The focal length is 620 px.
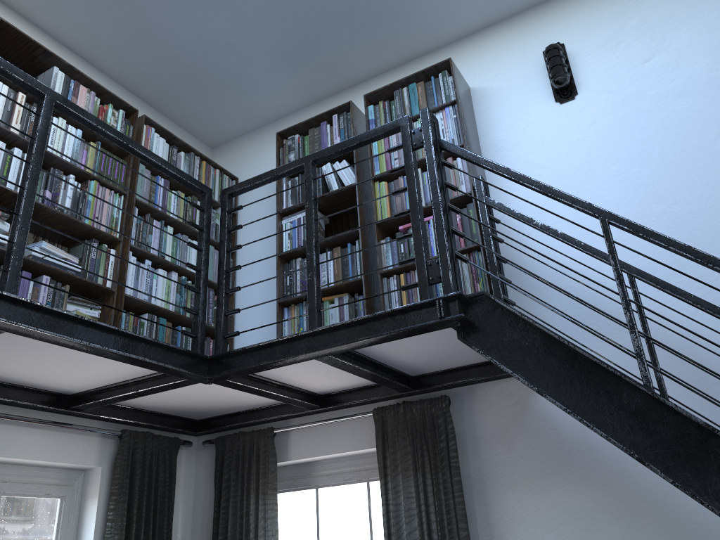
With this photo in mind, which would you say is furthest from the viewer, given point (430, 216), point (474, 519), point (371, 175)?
point (371, 175)

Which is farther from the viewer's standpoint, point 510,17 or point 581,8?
point 510,17

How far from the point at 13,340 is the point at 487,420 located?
2.01 metres

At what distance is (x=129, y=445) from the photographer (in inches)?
126

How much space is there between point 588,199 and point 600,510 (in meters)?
1.40

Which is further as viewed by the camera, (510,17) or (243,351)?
(510,17)

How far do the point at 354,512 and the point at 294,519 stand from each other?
377 mm

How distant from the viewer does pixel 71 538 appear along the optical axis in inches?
119

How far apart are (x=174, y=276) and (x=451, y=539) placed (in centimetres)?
203

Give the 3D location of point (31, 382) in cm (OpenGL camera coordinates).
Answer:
(-145, -61, -276)

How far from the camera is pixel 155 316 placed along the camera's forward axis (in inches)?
133

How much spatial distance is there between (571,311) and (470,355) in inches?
20.6

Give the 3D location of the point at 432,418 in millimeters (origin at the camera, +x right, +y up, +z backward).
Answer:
(344, -817, -2943)

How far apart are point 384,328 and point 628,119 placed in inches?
68.7

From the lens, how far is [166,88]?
406cm

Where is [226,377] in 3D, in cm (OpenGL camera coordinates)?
(-56, -56, -261)

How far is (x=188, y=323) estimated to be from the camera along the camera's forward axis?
361cm

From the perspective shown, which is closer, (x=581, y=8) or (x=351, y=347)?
(x=351, y=347)

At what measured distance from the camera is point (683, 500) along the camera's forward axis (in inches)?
94.7

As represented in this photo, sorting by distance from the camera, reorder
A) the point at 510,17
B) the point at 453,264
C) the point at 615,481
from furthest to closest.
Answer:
the point at 510,17 > the point at 615,481 > the point at 453,264

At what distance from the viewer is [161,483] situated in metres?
3.31

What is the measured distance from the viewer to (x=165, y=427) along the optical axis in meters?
3.45

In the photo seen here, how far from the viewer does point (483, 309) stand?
2192 mm
